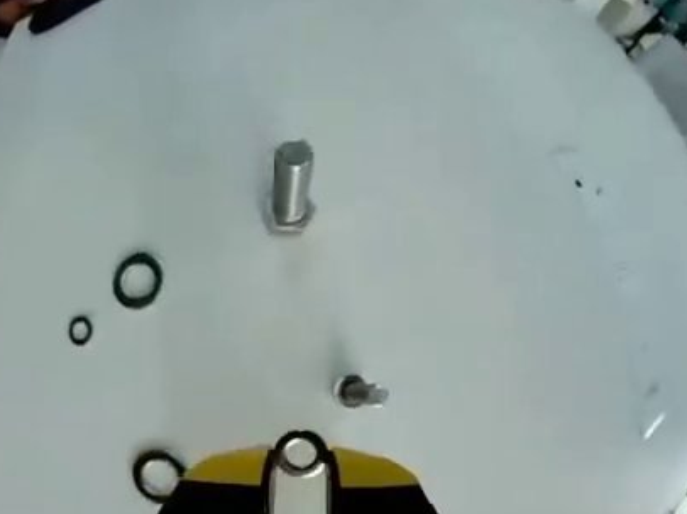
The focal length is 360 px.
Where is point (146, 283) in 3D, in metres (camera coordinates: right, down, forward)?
(-0.120, 0.014, 0.195)

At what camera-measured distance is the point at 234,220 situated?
220 millimetres

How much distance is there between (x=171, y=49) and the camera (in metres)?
0.272

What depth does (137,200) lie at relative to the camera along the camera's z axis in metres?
0.213

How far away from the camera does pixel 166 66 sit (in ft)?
0.861

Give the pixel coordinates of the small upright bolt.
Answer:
(359, 391)

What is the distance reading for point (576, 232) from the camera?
0.279 meters

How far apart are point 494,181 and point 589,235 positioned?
116mm

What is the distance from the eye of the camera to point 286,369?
19.5 centimetres

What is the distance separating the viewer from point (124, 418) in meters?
0.164

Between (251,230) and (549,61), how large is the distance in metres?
0.476

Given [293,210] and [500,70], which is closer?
[293,210]

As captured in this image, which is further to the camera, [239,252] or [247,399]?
[239,252]

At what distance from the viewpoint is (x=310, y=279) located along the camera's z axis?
0.216 meters

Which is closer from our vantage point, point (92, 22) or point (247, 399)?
point (247, 399)

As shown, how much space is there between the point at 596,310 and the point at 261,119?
31.9 cm

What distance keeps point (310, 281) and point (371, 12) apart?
32.4 centimetres

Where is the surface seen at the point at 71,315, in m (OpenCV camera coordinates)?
(-0.171, 0.034, 0.178)
